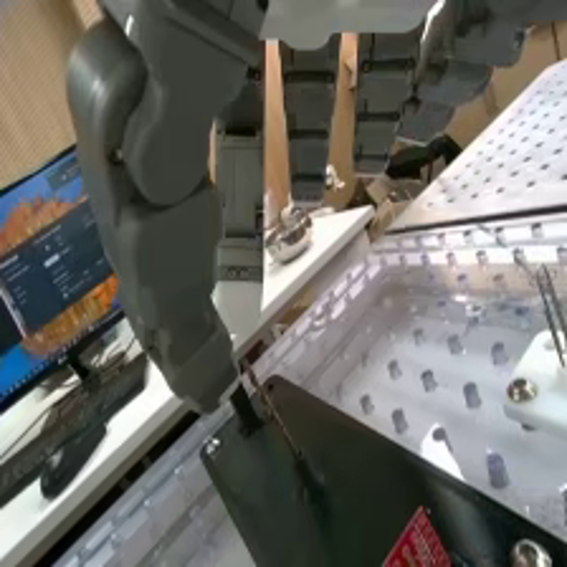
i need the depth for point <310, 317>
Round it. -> 32 centimetres.
